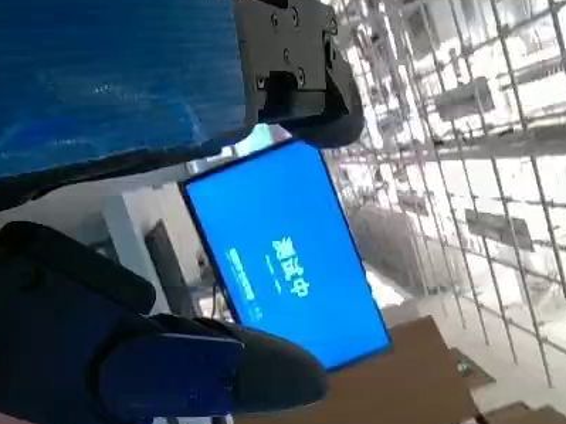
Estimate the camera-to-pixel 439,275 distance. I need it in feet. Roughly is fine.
Looking through the camera, pixel 439,275 is about 19 ft away.
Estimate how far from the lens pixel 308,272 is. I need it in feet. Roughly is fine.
The estimated depth of pixel 308,272 from the camera is 4 ft.
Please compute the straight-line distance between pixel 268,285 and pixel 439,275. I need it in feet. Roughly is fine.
The distance from pixel 268,285 to pixel 439,275 is 16 ft.
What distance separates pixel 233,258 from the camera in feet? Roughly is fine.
Pixel 233,258 is at a depth of 4 ft.
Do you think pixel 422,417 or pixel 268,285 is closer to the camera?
When pixel 422,417 and pixel 268,285 are compared by distance to the camera, the closer is pixel 268,285.
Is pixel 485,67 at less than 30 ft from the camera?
Yep
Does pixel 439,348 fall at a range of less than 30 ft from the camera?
Yep
